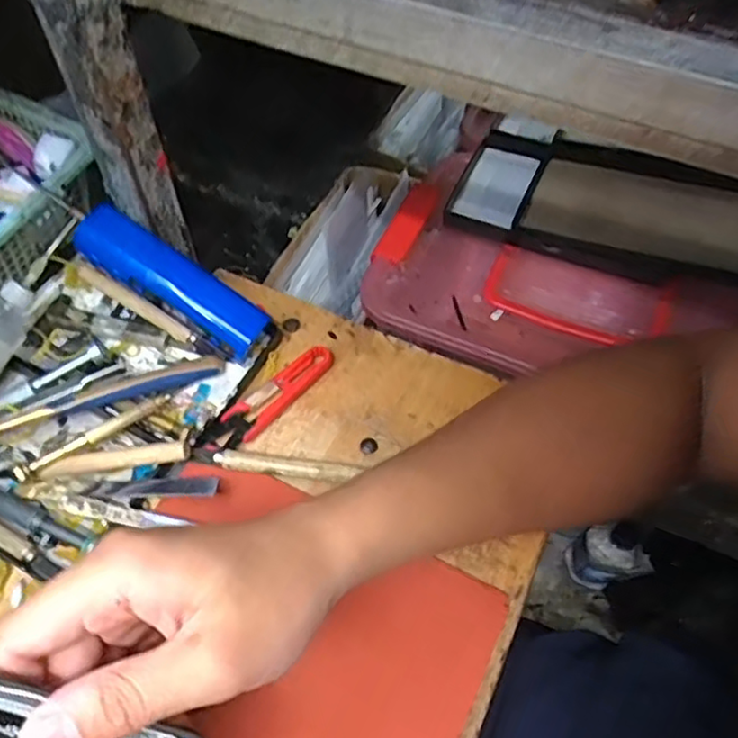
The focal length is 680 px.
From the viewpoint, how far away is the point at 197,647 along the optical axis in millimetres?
232

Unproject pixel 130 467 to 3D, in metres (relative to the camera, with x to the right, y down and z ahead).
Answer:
(-0.141, 0.058, 0.402)

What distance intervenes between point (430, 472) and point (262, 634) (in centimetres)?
10.7

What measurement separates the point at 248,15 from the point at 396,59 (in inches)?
2.96

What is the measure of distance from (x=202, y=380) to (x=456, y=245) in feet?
0.798

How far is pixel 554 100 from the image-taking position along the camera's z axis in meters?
0.283

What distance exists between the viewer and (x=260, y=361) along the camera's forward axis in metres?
0.446

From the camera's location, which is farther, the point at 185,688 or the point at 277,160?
the point at 277,160

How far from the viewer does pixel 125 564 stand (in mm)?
237

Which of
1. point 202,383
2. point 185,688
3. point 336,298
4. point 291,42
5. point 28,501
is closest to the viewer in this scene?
point 185,688

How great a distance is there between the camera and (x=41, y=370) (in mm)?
446

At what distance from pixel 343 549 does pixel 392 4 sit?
0.226 metres

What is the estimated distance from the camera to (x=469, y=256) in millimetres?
559

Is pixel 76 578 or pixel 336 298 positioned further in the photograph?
pixel 336 298

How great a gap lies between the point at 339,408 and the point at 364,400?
0.056 ft

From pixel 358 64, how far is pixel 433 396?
0.208 meters

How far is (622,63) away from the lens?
0.258m

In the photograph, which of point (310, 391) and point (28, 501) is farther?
point (310, 391)

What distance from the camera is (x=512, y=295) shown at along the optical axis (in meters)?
0.518

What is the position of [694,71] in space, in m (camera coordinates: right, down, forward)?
(0.120, -0.109, 0.250)

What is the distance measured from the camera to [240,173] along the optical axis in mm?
783

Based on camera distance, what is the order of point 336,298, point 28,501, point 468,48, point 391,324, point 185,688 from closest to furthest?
point 185,688, point 468,48, point 28,501, point 391,324, point 336,298

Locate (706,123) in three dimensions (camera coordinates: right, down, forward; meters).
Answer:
(0.130, -0.095, 0.262)
